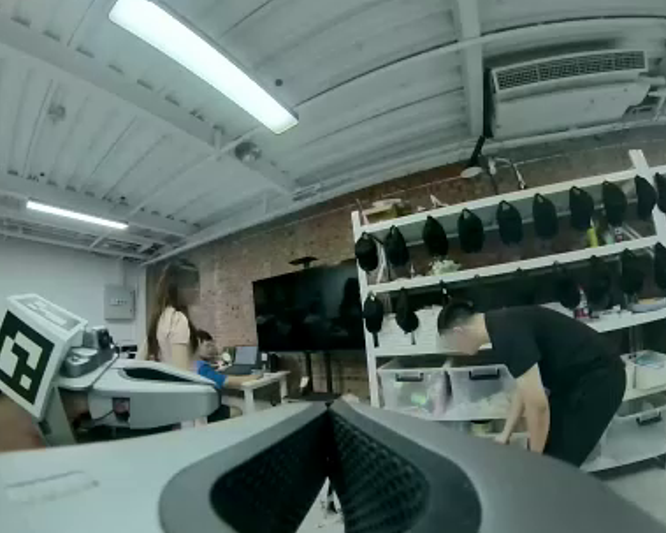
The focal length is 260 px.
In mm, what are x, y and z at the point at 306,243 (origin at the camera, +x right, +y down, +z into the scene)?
(-287, -250, 2873)

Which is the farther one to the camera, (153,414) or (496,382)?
(496,382)

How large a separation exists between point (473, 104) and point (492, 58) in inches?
14.39

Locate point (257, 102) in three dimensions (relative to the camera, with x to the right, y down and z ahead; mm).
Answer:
(-434, -947, 1370)

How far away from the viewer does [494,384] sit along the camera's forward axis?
1254mm

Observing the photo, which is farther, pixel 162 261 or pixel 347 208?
pixel 162 261

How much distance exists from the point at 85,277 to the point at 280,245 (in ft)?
12.446

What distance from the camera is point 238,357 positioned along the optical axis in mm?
2653

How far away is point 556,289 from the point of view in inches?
46.24

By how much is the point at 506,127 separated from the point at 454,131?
2.020 ft

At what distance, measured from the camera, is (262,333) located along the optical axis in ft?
8.052

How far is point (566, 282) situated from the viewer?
1133 mm

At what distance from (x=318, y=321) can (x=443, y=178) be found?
167.0 cm

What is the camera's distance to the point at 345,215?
269.0 cm

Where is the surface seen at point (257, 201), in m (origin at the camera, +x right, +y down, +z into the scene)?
(-0.986, -0.854, 3.354)

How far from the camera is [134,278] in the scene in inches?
174.77

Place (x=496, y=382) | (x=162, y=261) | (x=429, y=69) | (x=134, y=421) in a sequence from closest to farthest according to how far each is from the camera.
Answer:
(x=134, y=421) → (x=496, y=382) → (x=429, y=69) → (x=162, y=261)

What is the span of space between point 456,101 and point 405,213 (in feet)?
3.629

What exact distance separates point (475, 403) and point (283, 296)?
171.1 centimetres

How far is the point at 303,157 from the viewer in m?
2.638

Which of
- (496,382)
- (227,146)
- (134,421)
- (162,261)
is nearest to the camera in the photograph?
(134,421)

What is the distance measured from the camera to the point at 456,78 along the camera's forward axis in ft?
5.445

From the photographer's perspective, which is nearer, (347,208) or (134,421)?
(134,421)
